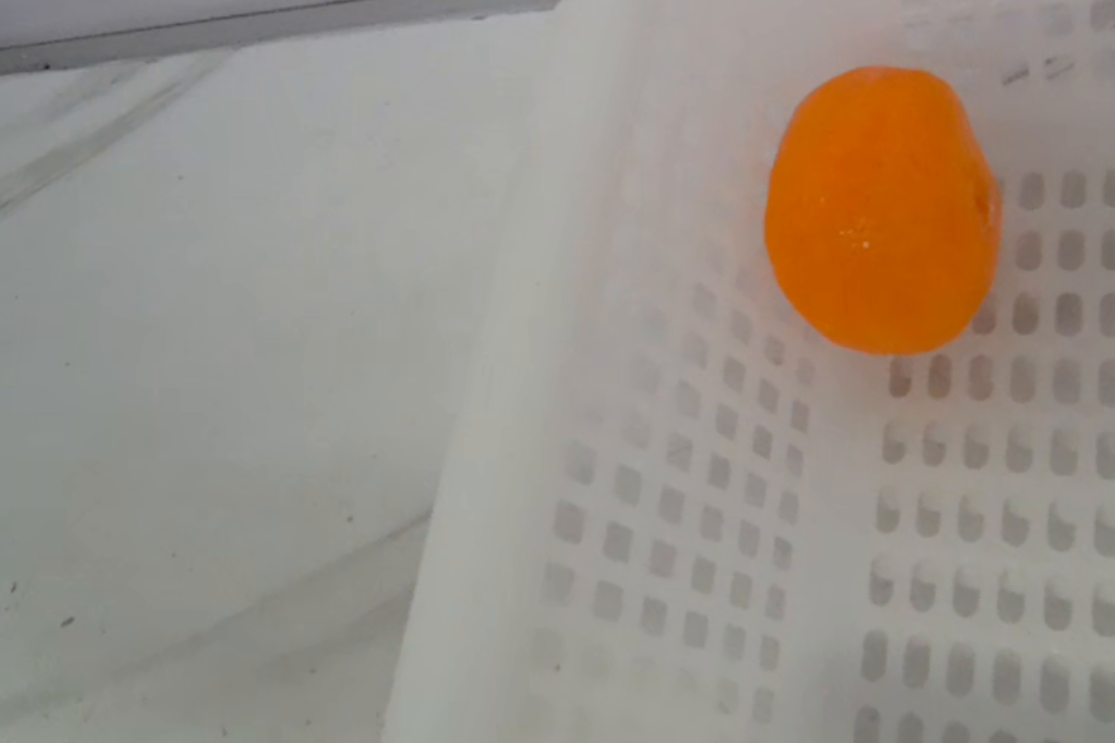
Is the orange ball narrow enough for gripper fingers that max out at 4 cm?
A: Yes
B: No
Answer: B: No
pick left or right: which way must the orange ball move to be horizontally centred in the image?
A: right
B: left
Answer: B: left
